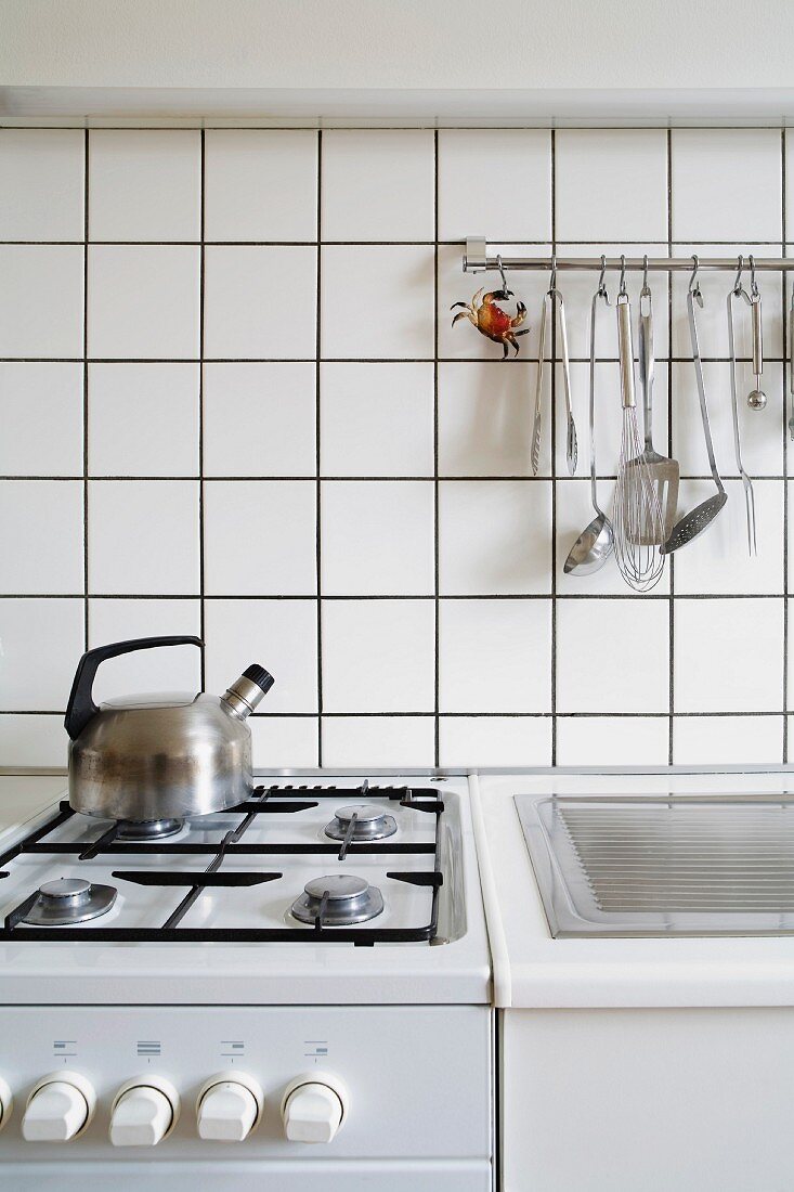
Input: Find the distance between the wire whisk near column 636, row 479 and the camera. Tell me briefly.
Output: 141 centimetres, roughly.
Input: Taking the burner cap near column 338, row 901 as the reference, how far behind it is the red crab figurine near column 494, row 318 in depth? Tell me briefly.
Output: Depth difference is 39 centimetres.
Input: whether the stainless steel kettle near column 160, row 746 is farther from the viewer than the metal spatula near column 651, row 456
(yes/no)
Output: no
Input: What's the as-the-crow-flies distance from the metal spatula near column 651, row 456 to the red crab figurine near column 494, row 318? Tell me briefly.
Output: Around 27 centimetres.
